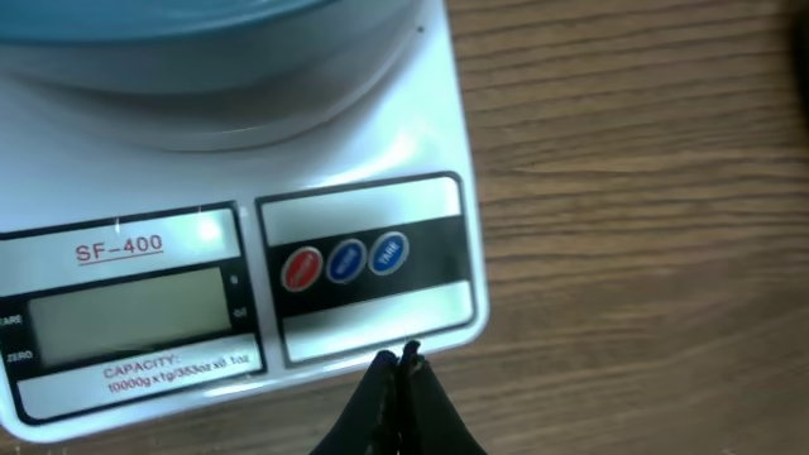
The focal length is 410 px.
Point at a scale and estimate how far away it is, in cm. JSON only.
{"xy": [218, 276], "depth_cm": 12.5}
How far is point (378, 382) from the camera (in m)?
0.077
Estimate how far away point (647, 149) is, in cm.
18.6
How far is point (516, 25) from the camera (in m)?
0.174
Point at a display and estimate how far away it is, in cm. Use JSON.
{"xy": [119, 317], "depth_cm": 11.9}
